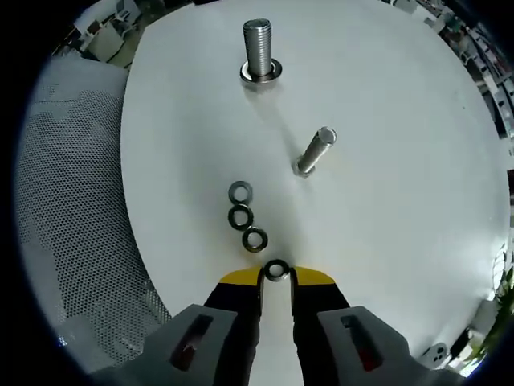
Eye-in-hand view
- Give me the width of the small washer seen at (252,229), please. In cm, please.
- Around 2.0 centimeters
